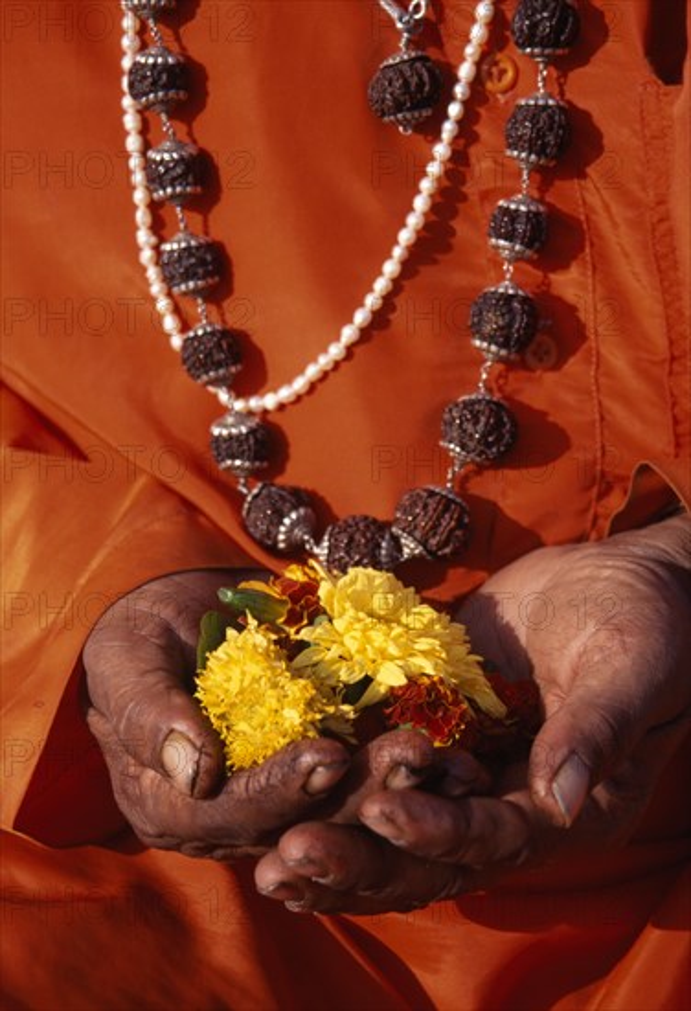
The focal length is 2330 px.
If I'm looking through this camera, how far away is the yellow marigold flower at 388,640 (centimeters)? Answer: about 70.5 centimeters
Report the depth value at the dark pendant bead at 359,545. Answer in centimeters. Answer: about 79.9 centimeters
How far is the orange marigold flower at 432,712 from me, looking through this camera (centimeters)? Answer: about 69.2 centimeters
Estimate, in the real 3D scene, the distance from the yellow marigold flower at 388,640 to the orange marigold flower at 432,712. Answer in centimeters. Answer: about 2.7 centimeters
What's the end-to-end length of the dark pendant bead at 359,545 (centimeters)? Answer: about 2.9 centimeters
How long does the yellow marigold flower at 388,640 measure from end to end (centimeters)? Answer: about 6.2 centimeters
